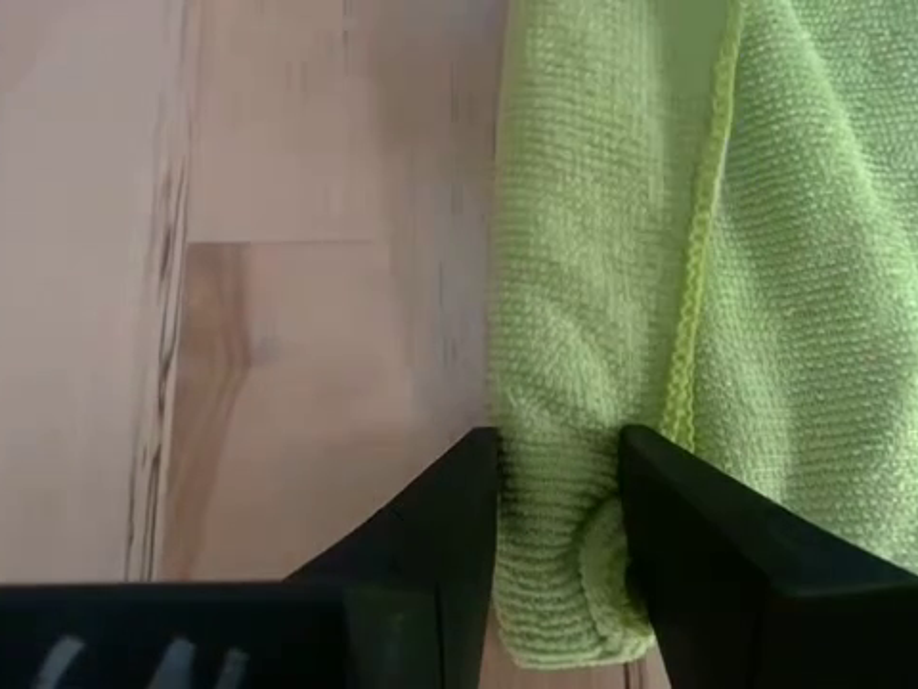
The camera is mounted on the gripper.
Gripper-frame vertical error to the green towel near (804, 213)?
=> up 3.8 centimetres
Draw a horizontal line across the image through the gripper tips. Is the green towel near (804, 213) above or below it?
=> above
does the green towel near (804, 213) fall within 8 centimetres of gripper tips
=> yes
